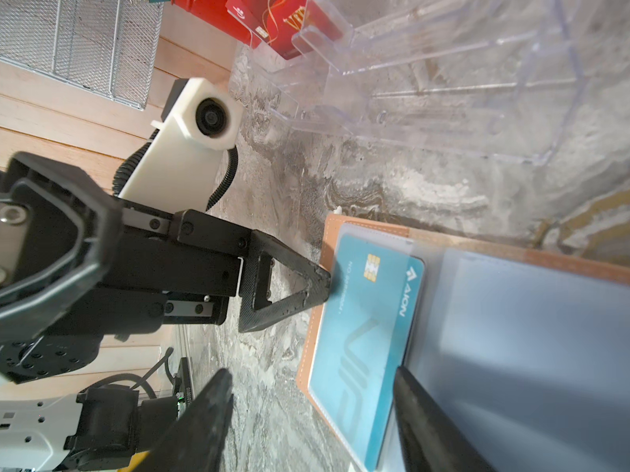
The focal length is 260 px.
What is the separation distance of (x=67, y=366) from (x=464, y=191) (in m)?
0.203

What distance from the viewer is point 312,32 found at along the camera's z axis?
13.5 cm

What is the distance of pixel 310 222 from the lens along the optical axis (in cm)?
19.6

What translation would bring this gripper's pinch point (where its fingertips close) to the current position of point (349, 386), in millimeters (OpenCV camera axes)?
(17, 20, 36)

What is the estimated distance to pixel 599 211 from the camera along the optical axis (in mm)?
72

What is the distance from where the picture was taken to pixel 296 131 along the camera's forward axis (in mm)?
239

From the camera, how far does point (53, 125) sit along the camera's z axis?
1.567ft

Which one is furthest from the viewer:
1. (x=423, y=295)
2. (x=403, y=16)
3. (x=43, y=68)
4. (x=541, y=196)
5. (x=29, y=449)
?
(x=43, y=68)

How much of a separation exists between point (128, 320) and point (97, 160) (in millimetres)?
551

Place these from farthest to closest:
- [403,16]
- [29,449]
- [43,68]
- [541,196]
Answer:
[43,68] → [29,449] → [403,16] → [541,196]

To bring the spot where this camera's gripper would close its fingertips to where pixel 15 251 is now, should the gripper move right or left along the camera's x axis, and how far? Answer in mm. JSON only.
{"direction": "left", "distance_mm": 92}

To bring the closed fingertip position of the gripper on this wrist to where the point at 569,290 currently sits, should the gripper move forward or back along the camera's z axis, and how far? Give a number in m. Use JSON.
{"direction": "back", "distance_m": 0.023}

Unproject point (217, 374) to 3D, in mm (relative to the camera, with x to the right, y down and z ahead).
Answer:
(-32, 43, 87)

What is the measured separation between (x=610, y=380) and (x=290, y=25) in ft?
0.676

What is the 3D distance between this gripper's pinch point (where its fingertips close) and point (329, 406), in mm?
62

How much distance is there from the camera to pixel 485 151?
9.8 cm

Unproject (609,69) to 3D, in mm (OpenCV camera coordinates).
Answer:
(82, -43, 74)

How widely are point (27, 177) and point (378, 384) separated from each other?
0.483ft

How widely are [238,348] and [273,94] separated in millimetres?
266

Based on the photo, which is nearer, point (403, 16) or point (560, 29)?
point (560, 29)

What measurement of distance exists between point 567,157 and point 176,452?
0.419 feet

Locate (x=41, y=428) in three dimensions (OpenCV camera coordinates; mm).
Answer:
(-302, 200, 292)

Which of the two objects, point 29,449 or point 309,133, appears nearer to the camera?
point 309,133

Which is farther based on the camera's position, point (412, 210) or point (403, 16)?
point (403, 16)

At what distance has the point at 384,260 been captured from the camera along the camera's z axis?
122 millimetres

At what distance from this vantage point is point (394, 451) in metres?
0.111

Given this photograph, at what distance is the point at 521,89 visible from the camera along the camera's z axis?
0.091m
